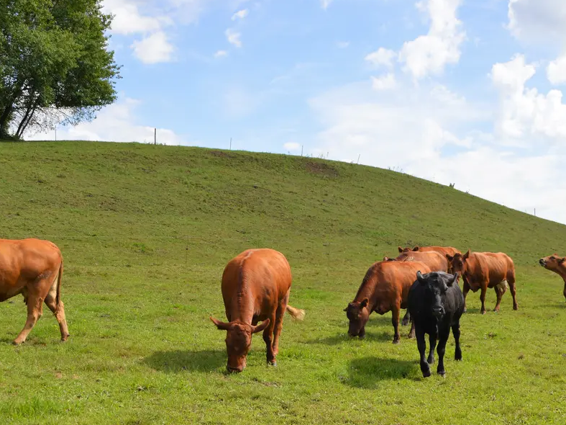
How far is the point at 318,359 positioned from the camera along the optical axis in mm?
10688

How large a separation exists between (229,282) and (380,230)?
32443 millimetres

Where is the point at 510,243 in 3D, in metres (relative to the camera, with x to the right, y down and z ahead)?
(19.15, 2.57, 44.91)

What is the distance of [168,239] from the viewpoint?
31637mm

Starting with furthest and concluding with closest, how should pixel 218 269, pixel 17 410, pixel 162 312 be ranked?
pixel 218 269 > pixel 162 312 > pixel 17 410

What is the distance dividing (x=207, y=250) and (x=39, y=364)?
2126cm

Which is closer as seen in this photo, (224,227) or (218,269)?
(218,269)

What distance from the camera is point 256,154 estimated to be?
188 ft

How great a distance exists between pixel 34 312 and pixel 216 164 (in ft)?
136

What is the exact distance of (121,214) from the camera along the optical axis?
117ft

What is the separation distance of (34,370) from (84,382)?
1137 millimetres

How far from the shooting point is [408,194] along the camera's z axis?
180 feet

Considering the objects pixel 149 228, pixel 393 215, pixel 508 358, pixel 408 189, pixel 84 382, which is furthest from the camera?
pixel 408 189

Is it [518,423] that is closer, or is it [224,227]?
[518,423]

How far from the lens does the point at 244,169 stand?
5170cm

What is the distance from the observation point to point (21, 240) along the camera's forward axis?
446 inches

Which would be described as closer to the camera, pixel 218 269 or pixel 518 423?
pixel 518 423

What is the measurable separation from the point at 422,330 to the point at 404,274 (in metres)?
3.56

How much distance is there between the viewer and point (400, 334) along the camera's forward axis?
1388cm

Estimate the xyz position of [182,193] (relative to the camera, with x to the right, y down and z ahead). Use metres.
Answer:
(-8.05, -1.52, 42.63)

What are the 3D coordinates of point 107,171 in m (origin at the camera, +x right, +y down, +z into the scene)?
(-14.63, -3.39, 44.44)

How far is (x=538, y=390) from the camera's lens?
9146mm

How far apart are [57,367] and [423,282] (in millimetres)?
6703
